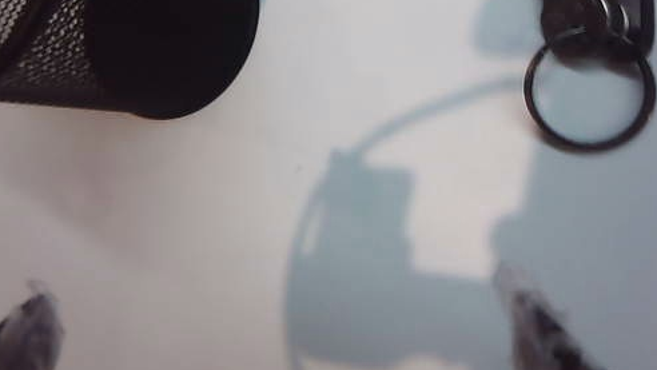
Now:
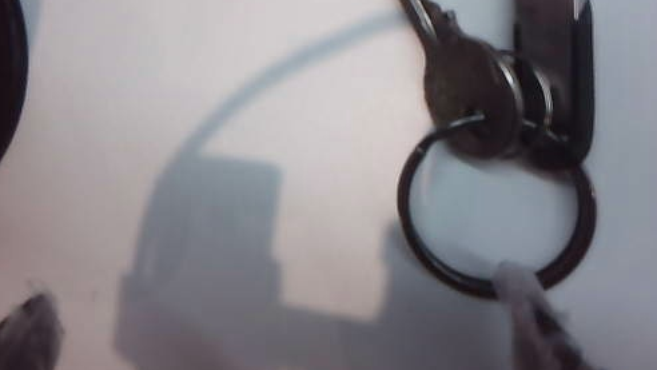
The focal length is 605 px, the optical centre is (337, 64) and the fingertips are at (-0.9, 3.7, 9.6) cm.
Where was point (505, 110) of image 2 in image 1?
[598, 24]
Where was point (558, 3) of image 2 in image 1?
out of view
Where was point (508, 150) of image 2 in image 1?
[599, 49]
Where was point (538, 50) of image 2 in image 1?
out of view
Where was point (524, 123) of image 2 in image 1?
[610, 33]
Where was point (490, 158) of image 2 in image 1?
[587, 56]
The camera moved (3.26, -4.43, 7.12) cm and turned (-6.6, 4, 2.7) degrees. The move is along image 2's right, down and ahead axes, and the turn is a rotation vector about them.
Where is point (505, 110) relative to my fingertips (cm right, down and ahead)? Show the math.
In image 1: (598, 24)
Lens distortion: small
With the camera's turn undone = (598, 24) rotated by (6.6, -4, -2.7) degrees = (549, -56)
Shift in y = -56 - 110 = -166 px
Pixels from centre = -56 - 64 = -120 px
Depth = (focal length * move down - pixels from centre * move ahead) / shift = (605 * (-4.43) - (-120) * 7.12) / (-166) = (-2680.15 - (-854.4)) / (-166) = -1825.75 / (-166) = 11.0 cm
Right of the camera = (x - centre x) * depth / focal length = (505 - 337) * 11.0 / 605 = 3.1 cm
Down from the camera = (y - centre y) * depth / focal length = (110 - 64) * 11.0 / 605 = 0.8 cm
From the fingertips = (right, down, depth) - fingertips = (3.1, 0.8, 11.0) - (-0.9, 3.7, 9.6) = (4.0, -2.9, 1.4) cm
Between the fingers? no
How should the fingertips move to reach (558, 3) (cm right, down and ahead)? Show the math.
In image 1: out of view, so can't triangulate
Depth by eye ~ 10.9 cm
Right of the camera = (x - centre x) * depth / focal length = (558 - 337) * 10.9 / 605 = 4.0 cm
Down from the camera = (y - centre y) * depth / focal length = (3 - 64) * 10.9 / 605 = -1.1 cm
From the fingertips = (right, down, depth) - fingertips = (4.0, -1.1, 10.9) - (-0.9, 3.7, 9.6) = (4.9, -4.8, 1.3) cm
Between the fingers? no
